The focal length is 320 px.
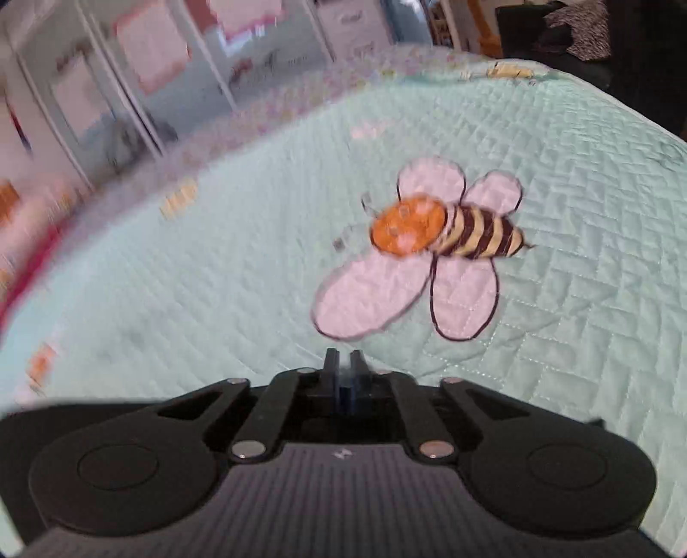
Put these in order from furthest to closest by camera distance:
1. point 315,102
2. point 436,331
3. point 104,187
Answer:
point 104,187 → point 315,102 → point 436,331

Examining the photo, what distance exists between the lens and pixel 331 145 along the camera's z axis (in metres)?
0.39

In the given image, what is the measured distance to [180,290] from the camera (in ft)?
0.96

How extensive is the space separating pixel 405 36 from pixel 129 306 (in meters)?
2.20

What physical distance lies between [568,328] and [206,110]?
2215 mm

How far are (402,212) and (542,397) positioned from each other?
17.1 centimetres

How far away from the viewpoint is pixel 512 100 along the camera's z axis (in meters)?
0.32

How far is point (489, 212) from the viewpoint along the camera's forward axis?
0.21 meters

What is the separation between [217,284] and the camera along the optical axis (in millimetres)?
272

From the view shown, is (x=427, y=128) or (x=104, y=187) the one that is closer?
(x=427, y=128)

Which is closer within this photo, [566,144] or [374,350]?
[374,350]

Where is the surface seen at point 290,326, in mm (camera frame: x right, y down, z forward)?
(-37, 28, 207)

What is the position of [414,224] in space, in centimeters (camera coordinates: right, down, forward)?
(5.0, -4.3, 23.1)

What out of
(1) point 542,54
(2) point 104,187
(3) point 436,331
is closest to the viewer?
(3) point 436,331

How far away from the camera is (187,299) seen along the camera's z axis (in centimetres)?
27.5

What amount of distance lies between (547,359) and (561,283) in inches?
1.92

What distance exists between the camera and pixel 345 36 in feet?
4.98

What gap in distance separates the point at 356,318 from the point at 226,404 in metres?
0.12

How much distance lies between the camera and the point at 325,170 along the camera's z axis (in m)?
0.35

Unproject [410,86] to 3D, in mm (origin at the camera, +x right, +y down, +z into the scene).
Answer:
(106, -332, 462)

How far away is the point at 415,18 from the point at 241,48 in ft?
3.73

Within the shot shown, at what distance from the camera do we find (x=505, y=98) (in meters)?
0.33

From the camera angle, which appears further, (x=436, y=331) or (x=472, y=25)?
(x=472, y=25)
